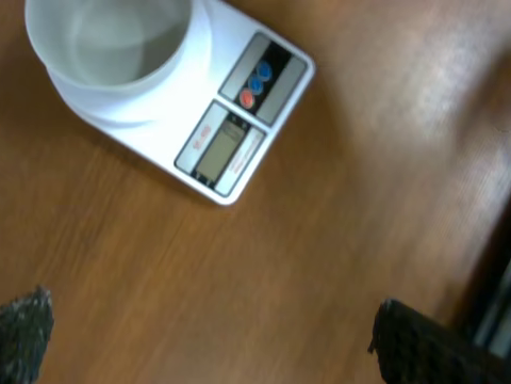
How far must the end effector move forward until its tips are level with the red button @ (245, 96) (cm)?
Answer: 23.8
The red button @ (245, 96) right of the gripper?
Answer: yes
